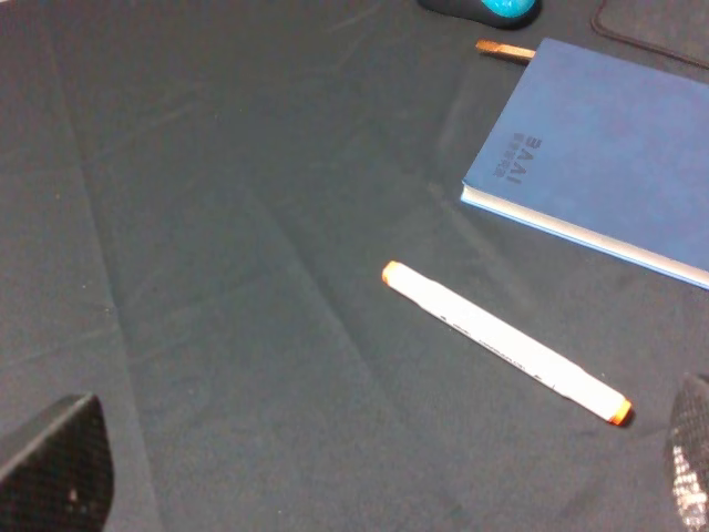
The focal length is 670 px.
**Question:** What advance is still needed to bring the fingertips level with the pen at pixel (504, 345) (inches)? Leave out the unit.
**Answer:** 9.1

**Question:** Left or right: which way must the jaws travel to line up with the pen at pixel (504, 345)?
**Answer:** right

